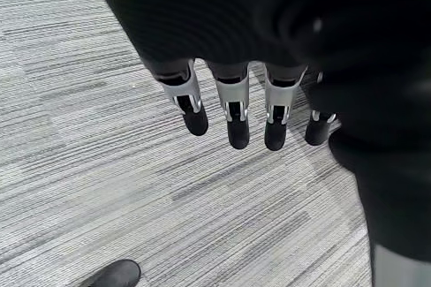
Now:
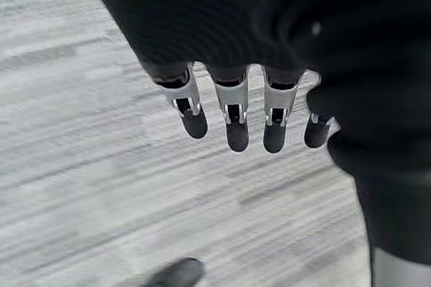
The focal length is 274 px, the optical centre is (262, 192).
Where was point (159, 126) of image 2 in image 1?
[72, 126]
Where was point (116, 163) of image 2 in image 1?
[24, 167]
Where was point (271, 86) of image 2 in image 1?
on the gripper
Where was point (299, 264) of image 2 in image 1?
[240, 251]
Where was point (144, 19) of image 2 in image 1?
on the gripper
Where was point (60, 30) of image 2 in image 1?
out of view
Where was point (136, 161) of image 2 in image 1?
[49, 164]
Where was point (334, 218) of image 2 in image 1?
[268, 203]
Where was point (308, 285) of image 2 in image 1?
[251, 270]
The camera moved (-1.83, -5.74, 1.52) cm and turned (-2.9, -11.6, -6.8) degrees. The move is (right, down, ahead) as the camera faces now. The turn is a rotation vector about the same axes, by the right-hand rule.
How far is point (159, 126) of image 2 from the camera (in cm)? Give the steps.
Match in image 1: (72, 126)
Lens distortion: small
Corrected for the turn = (72, 126) rotated by (2.9, 11.6, 6.8) degrees = (151, 102)
Parallax in y = 102 − 126 = -24 px
Pixels from centre = 102 − 192 = -90 px
Depth = (focal length × move down − pixels from centre × move ahead) / parallax = (274 × (-5.74) − (-90) × 1.52) / (-24) = (-1572.76 − (-136.8)) / (-24) = -1435.96 / (-24) = 59.8 cm
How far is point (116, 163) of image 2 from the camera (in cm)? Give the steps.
Match in image 1: (24, 167)
Lens distortion: small
Corrected for the turn = (24, 167) rotated by (2.9, 11.6, 6.8) degrees = (111, 136)
Parallax in y = 136 − 163 = -27 px
Pixels from centre = 136 − 192 = -56 px
Depth = (focal length × move down − pixels from centre × move ahead) / parallax = (274 × (-5.74) − (-56) × 1.52) / (-27) = (-1572.76 − (-85.12)) / (-27) = -1487.64 / (-27) = 55.1 cm
